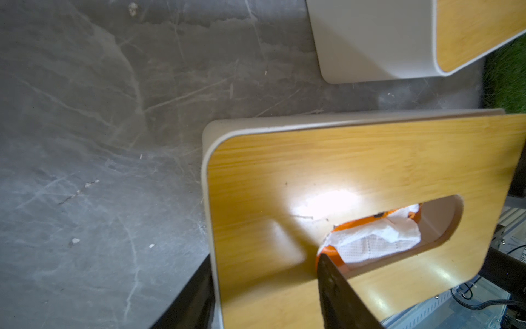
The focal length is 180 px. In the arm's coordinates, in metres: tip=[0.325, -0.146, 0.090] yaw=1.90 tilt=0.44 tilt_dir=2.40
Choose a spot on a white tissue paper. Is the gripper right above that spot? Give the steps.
White tissue paper: pixel (389, 235)
Spot straight below the gripper: (264, 263)
Error right in the image ≈ 0.084 m
Error up in the image ≈ -0.002 m
Image right, in the arm's axes = (cos(yaw), sin(yaw)) = (cos(1.90), sin(1.90)) = (-0.323, 0.946)
Image up, in the arm's axes = (-sin(yaw), cos(yaw)) = (-0.946, -0.323)
Move = error right × image right + error up × image up = 0.084 × (-0.323, 0.946) + (-0.002) × (-0.946, -0.323) = (-0.025, 0.080) m
New position = tip + move = (0.325, -0.146) + (-0.025, 0.080) = (0.300, -0.066) m
Distance to move = √((-0.025)² + 0.080²) = 0.084 m
Lined up (within 0.02 m)? 0.084 ≥ 0.02, so no
